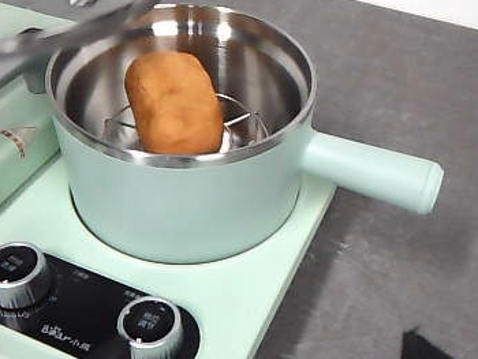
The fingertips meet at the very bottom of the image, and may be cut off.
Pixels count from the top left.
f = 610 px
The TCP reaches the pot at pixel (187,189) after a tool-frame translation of 4.3 cm left, 4.0 cm down and 21.1 cm forward.
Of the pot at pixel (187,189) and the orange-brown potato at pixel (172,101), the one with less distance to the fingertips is the pot.
